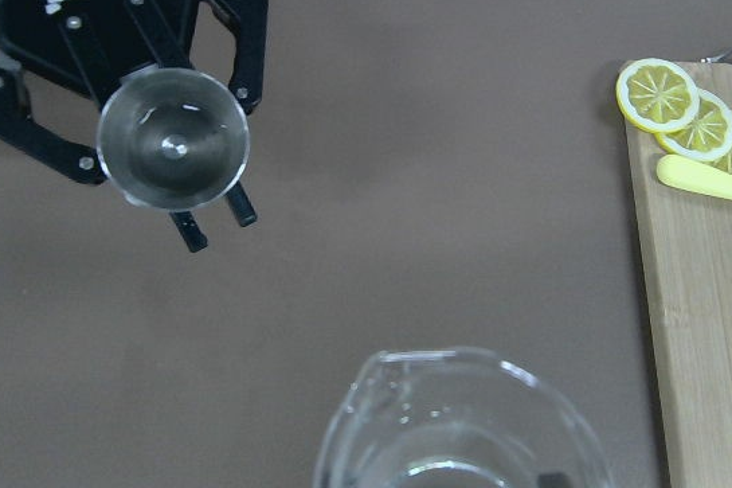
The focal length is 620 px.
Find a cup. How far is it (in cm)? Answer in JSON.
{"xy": [451, 417], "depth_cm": 38.1}
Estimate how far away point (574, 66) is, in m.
0.47
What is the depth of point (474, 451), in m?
0.38
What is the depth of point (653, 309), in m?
0.41
